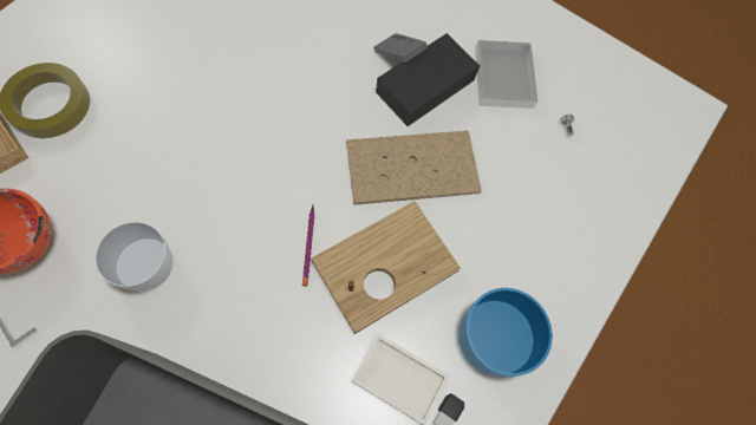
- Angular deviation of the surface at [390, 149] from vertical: 89 deg
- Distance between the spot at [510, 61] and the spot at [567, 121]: 0.131 m
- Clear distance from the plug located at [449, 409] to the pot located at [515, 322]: 0.042 m
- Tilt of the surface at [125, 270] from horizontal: 0 deg
